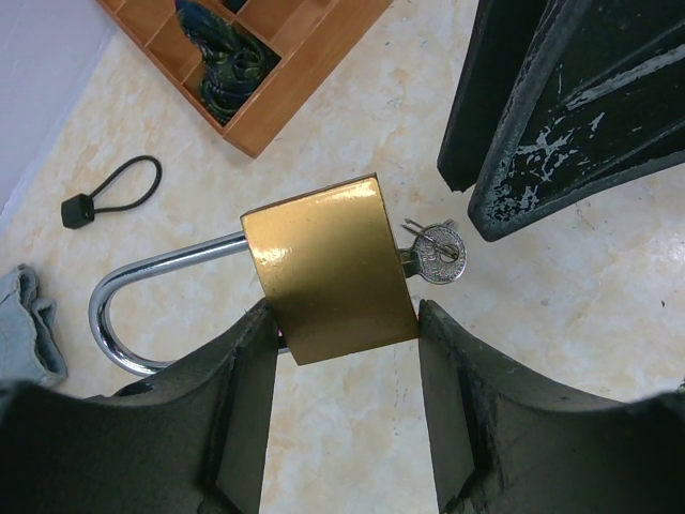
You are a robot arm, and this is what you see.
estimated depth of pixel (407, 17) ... 14.6 inches.
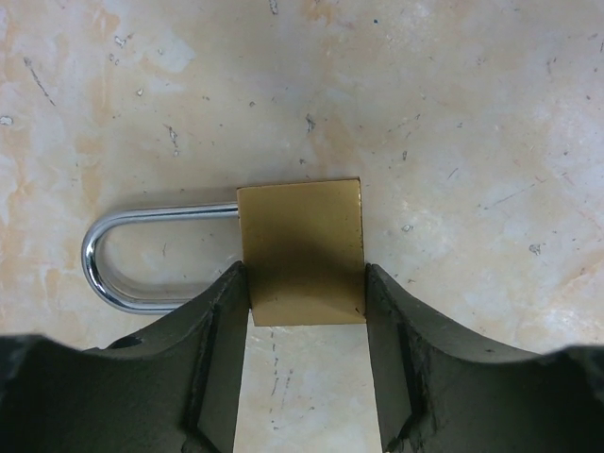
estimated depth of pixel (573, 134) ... 5.2 inches.
